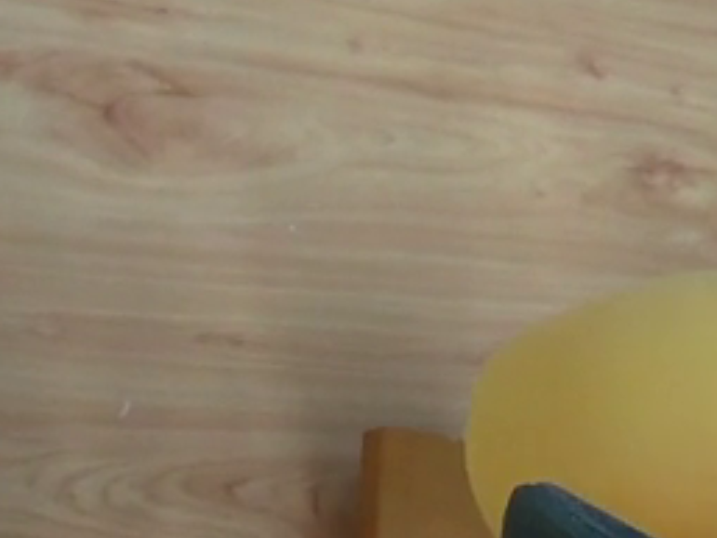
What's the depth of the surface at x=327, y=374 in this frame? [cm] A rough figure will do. ~55 cm.
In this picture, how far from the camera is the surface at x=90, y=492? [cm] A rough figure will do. ~48 cm.
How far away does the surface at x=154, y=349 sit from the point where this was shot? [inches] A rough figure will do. ~20 in.
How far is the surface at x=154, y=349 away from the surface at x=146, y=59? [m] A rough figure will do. ~0.14 m.
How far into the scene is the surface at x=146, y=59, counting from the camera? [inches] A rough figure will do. ~22 in.
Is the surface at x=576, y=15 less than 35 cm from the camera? No.
